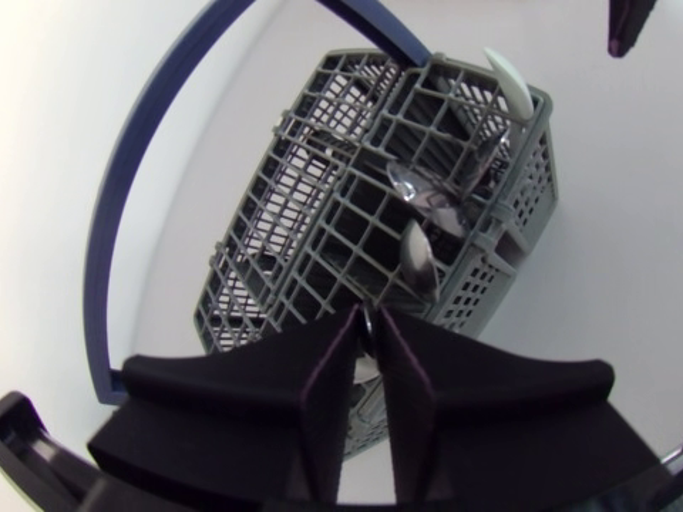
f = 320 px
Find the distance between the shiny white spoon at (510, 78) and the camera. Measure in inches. approximately 3.6 inches
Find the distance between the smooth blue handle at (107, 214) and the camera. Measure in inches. approximately 3.1 inches
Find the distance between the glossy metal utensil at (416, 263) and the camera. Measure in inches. approximately 4.5 inches
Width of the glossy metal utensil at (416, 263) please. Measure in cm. approximately 1.3 centimeters
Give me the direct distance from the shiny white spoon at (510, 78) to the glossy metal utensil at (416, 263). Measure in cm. approximately 7.2 centimeters
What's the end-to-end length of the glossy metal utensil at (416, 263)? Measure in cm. approximately 2.6 centimeters
